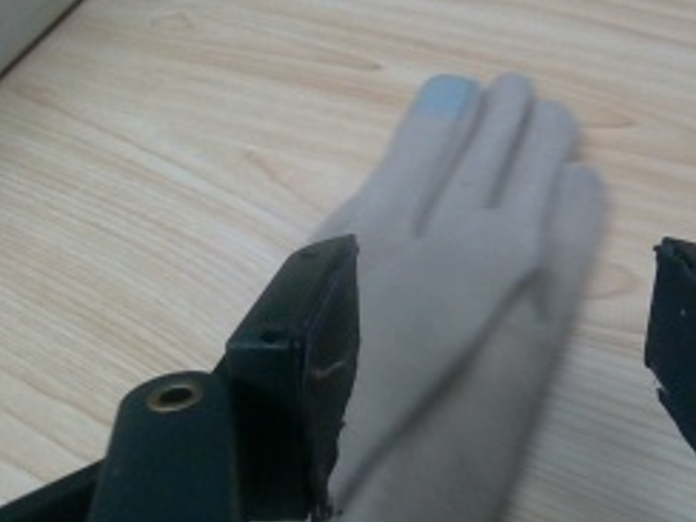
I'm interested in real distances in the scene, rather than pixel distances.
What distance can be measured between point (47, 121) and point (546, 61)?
0.20 metres

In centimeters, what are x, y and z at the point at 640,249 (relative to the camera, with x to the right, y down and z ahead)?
(8.8, -0.3, 17.6)

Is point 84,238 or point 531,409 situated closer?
point 531,409

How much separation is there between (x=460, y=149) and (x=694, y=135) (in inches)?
3.25

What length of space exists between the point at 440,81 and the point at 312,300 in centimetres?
15.1

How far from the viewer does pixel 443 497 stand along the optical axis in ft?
0.47

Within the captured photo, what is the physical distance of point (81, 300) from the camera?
208 mm

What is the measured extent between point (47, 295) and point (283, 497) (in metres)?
0.16

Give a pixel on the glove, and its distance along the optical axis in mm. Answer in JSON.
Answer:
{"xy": [454, 289], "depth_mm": 159}

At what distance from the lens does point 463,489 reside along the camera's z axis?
14.3cm

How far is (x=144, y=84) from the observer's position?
26.5 centimetres

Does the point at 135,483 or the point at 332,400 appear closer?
the point at 135,483

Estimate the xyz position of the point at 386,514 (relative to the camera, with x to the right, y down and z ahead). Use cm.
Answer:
(0.9, 5.7, 13.9)

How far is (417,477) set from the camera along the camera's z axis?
0.14 meters

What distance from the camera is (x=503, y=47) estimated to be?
238mm

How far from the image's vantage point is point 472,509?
14.1 centimetres

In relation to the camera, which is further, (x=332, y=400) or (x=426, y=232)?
(x=426, y=232)

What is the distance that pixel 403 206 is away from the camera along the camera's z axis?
0.593 feet
